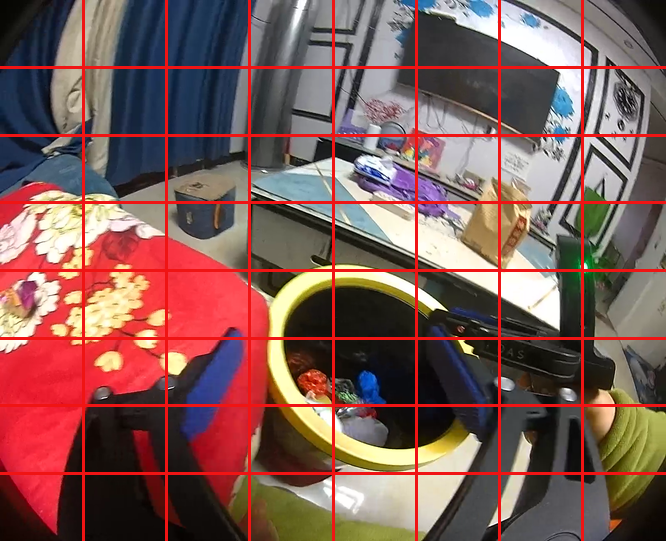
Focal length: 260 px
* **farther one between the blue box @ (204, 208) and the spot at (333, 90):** The spot at (333, 90).
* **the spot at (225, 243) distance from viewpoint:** 119.9 cm.
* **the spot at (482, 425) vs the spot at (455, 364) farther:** The spot at (455, 364).
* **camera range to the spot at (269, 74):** 165.3 cm.
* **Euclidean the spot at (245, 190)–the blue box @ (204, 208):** 72.0 cm.
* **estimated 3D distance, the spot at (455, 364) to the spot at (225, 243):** 126.2 cm.
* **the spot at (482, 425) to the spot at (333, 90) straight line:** 242.2 cm.
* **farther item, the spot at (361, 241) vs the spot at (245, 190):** The spot at (245, 190).
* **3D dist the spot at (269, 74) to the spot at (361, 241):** 190.8 cm.
